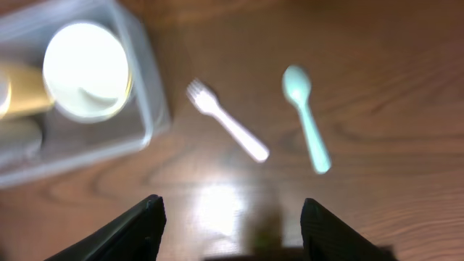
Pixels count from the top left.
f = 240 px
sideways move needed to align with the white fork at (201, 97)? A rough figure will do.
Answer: left by 4 cm
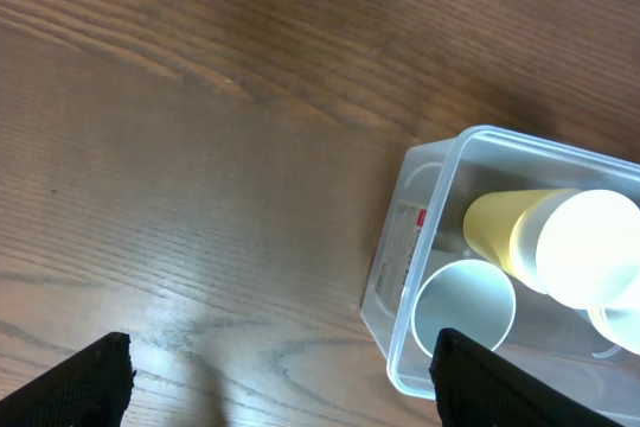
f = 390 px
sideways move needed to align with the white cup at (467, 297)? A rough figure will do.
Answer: right by 15 cm
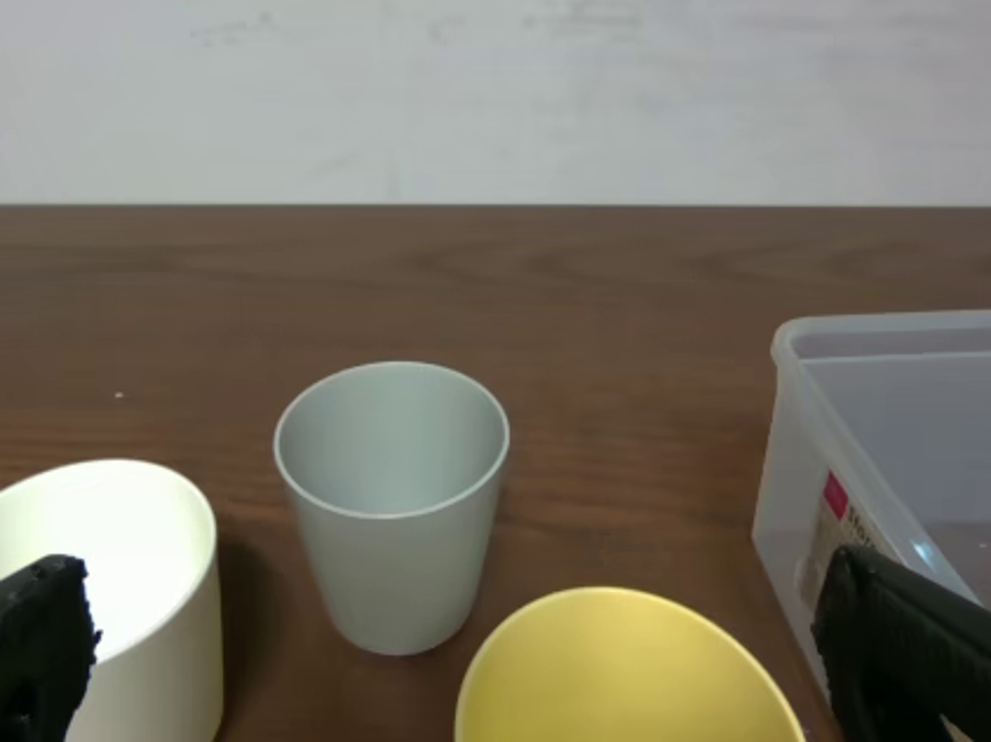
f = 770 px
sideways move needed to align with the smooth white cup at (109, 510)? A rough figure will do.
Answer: left by 10 cm
